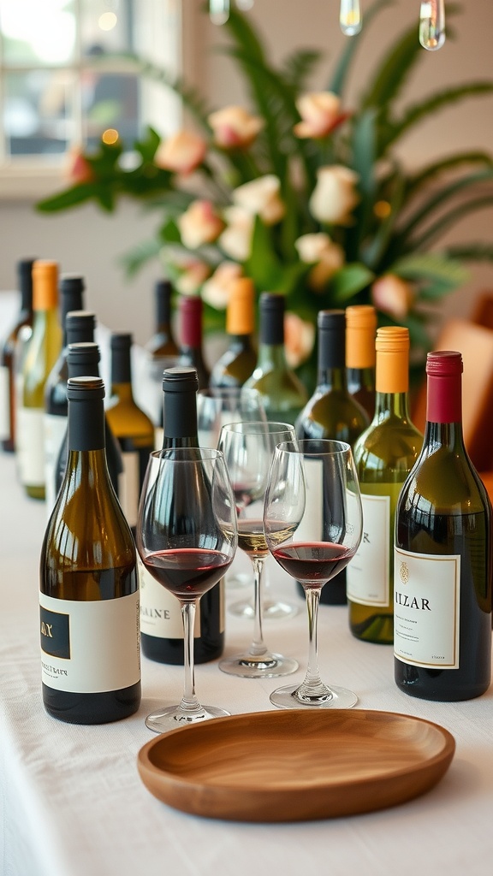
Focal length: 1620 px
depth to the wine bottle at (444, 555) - 138 cm.
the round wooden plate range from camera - 126 cm.
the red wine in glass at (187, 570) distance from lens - 132 cm.
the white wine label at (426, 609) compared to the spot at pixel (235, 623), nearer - The white wine label at (426, 609).
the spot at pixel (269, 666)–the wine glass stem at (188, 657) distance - 16 cm.
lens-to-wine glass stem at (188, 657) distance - 136 cm.
